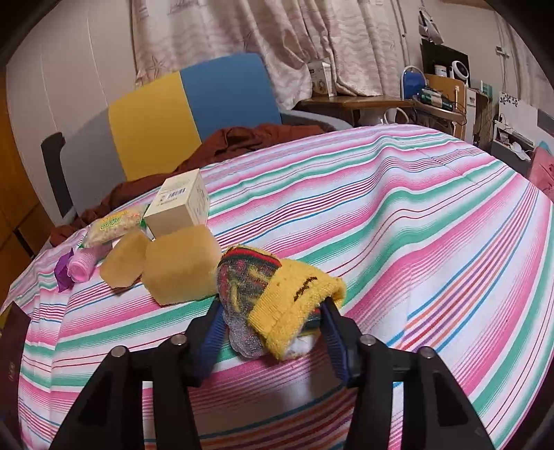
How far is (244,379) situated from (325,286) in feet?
0.237

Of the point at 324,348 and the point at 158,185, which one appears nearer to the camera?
the point at 324,348

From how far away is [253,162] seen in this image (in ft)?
1.167

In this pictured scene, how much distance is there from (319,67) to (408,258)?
1.186 meters

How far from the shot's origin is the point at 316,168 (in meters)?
0.292

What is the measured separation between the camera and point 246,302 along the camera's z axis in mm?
101

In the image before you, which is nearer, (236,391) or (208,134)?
(236,391)

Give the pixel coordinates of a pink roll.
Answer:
[83, 264]

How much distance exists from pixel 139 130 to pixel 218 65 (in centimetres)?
45.0

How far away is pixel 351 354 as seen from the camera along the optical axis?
68mm

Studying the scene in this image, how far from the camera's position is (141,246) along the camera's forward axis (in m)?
0.177

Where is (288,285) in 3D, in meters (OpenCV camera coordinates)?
(0.008, 0.022, 0.103)

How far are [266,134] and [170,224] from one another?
19.97 inches

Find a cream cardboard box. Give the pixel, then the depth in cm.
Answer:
(178, 206), 18.5 cm

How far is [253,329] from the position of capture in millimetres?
97

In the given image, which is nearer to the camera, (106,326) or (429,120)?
(106,326)

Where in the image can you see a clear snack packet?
[113, 225]

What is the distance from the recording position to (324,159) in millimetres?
314

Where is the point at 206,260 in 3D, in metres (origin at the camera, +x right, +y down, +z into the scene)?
(-0.047, 0.014, 0.148)

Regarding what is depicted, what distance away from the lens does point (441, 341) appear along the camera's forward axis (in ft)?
0.284
